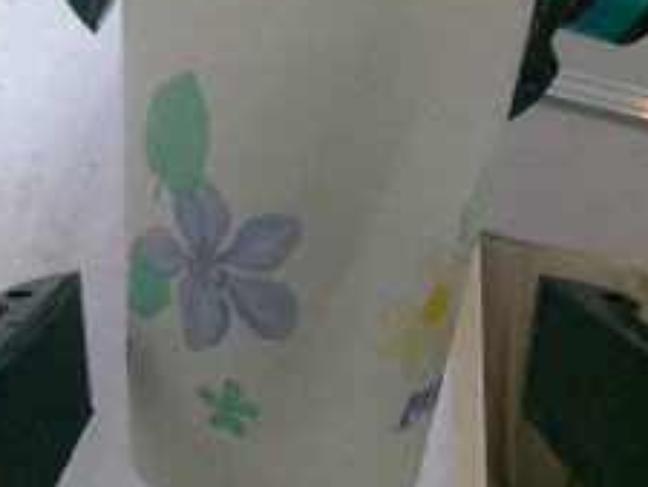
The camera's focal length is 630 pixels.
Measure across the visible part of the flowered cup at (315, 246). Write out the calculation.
Physical span: about 5.2 cm
Endpoints: (128, 246), (473, 246)
Apparent span = 473 - 128 = 345 px
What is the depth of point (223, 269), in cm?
8.7
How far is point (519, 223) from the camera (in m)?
1.016
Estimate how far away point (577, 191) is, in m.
1.050
